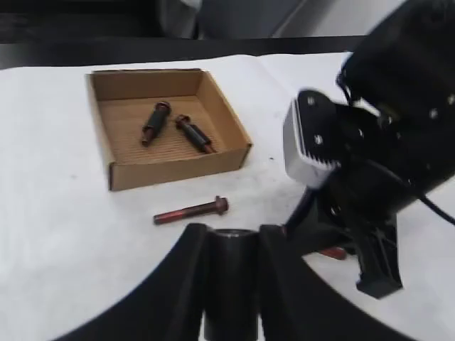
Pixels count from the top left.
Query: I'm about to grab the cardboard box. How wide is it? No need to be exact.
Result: about 159mm
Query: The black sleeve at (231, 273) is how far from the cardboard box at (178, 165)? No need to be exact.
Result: about 258mm
